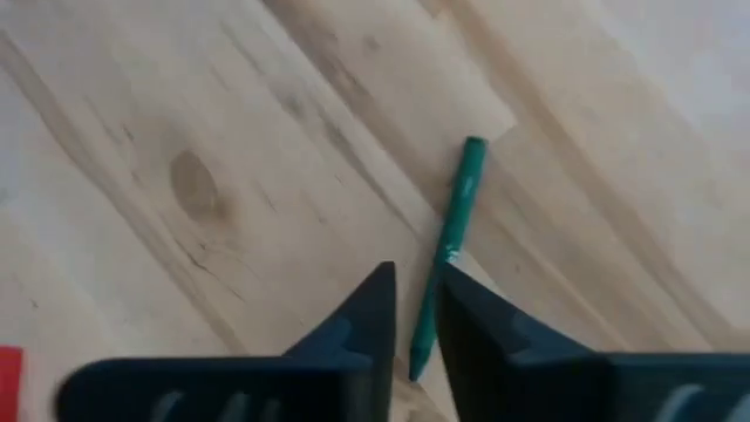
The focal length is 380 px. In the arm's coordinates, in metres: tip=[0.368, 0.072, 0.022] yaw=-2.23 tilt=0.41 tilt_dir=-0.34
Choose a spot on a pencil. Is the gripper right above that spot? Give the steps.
Pencil: pixel (466, 179)
Spot straight below the gripper: (422, 265)
Gap right in the picture ≈ 0.015 m
Gap up in the picture ≈ 0.031 m
Picture right, in the arm's axes = (cos(yaw), sin(yaw)) = (cos(-2.23), sin(-2.23)) = (-0.612, -0.790)
Picture up, in the arm's axes = (-sin(yaw), cos(yaw)) = (0.790, -0.612)
Move = gap right * picture right + gap up * picture up = 0.015 * (-0.612, -0.790) + 0.031 * (0.790, -0.612) = (0.015, -0.031) m
New position = tip + move = (0.368, 0.072) + (0.015, -0.031) = (0.383, 0.041) m
Length of the move = sqrt(0.015^2 + (-0.031)^2) = 0.034 m
Lined up (within 0.02 m)? 0.034 >= 0.02, so no
